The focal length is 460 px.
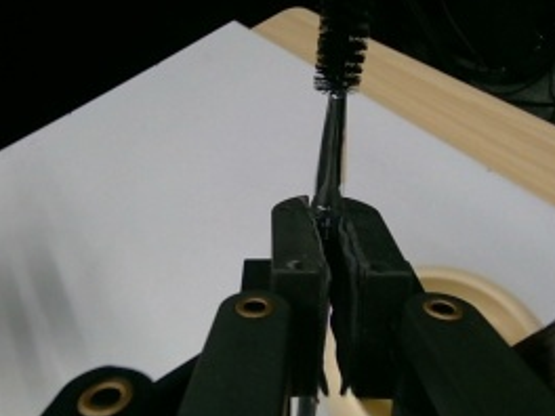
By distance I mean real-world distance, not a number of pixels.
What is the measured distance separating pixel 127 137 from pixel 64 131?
0.093 metres

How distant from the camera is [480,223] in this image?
34.4 centimetres

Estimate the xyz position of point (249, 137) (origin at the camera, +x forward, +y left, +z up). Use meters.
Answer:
(0.458, 0.028, 0.071)

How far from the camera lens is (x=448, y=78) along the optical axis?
48.7 cm

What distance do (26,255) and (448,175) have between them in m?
0.384

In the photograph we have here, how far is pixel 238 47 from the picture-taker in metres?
0.571

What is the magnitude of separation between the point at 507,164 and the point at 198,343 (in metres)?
0.299

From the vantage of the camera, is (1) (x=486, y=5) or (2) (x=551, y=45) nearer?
(1) (x=486, y=5)

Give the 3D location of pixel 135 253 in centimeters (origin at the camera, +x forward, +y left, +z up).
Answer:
(39.6, 12.3, -3.9)

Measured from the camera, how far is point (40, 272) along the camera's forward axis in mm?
405

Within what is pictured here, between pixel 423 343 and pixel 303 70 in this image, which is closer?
pixel 423 343

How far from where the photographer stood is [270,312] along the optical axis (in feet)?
0.228

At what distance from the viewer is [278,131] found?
1.493 ft

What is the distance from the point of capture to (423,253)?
1.102ft

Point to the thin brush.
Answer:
[331, 146]

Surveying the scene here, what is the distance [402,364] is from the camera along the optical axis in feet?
0.236

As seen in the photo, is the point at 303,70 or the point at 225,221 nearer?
the point at 225,221

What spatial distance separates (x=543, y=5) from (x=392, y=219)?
4.119ft
